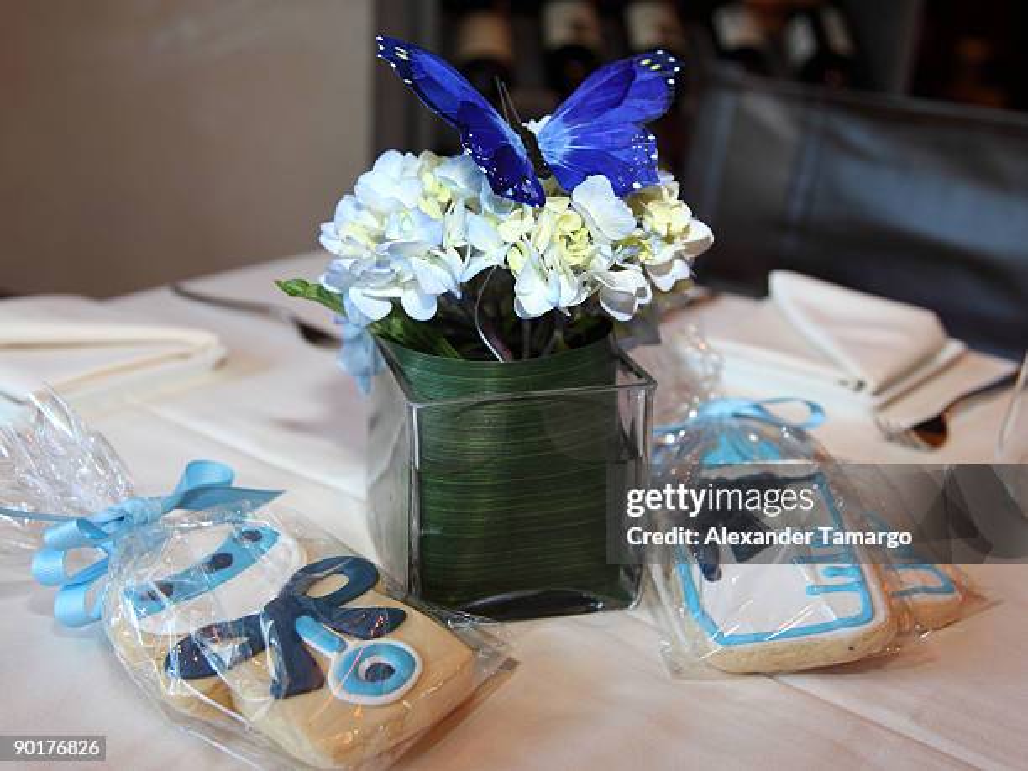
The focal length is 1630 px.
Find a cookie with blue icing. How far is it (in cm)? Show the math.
Pixel: (781, 605)
Endpoints: (676, 608), (889, 602)
Size in the image = sqrt((889 - 676)^2 + (608 - 602)^2) = 213 px
Physical size ≈ 8.7 cm
Depth = focal length * physical size / size in the image = 1630 * 8.7 / 213 = 66.6 cm
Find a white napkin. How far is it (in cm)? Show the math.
Pixel: (837, 338)
Endpoints: (719, 325), (958, 355)
Size in the image = sqrt((958 - 719)^2 + (355 - 325)^2) = 241 px
Physical size ≈ 14.3 cm
Depth = focal length * physical size / size in the image = 1630 * 14.3 / 241 = 96.7 cm
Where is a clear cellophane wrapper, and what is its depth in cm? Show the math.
Pixel: (785, 580)
Endpoints: (637, 355), (912, 657)
Size in the image = sqrt((912 - 637)^2 + (657 - 355)^2) = 408 px
Physical size ≈ 17.3 cm
Depth = focal length * physical size / size in the image = 1630 * 17.3 / 408 = 69.1 cm
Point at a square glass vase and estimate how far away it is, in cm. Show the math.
Pixel: (509, 479)
Endpoints: (372, 486), (647, 469)
Size in the image = sqrt((647 - 372)^2 + (486 - 469)^2) = 276 px
Physical size ≈ 11.5 cm
Depth = focal length * physical size / size in the image = 1630 * 11.5 / 276 = 67.9 cm
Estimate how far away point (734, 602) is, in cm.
67.0
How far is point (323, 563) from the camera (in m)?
0.67
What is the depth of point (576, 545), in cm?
69.2
